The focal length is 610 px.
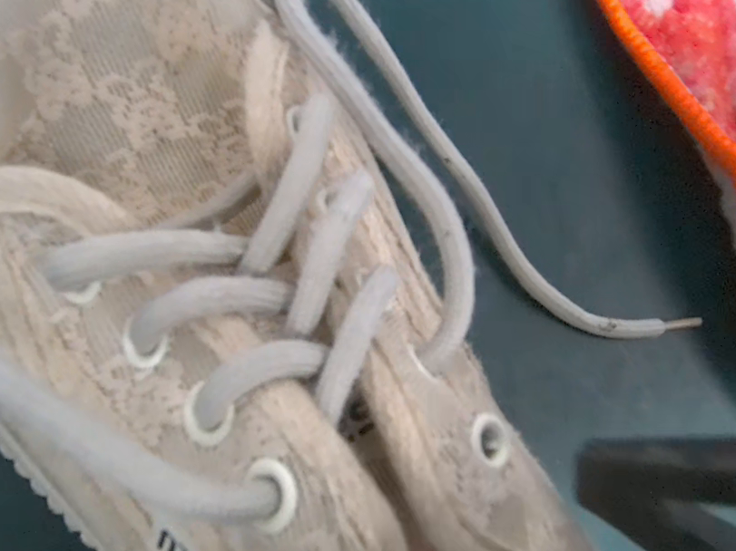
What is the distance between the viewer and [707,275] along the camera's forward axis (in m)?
0.218

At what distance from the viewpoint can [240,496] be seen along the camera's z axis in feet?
0.244

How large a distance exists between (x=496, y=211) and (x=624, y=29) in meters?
0.073

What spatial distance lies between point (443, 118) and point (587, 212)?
5.6cm

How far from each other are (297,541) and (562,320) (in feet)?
0.443

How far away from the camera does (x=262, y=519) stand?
0.075 metres

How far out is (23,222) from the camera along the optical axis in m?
0.087

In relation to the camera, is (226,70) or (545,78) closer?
(226,70)

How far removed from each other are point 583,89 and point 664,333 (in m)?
0.079

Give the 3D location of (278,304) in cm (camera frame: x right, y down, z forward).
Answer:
(-1.4, 0.5, 9.2)

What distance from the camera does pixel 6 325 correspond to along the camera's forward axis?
82 mm

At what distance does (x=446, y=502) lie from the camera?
8.5cm

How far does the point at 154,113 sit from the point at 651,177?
0.167 metres

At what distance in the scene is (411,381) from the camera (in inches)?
3.62

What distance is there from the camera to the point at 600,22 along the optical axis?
0.717 ft

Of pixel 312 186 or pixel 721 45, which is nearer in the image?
pixel 312 186

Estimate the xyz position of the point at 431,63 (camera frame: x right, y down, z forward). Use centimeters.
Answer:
(1.8, -5.6, 18.9)

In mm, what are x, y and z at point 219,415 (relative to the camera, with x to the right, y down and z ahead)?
(-20, 18, 80)

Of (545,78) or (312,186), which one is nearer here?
(312,186)

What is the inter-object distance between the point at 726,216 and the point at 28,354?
222mm

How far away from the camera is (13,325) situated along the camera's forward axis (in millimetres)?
82
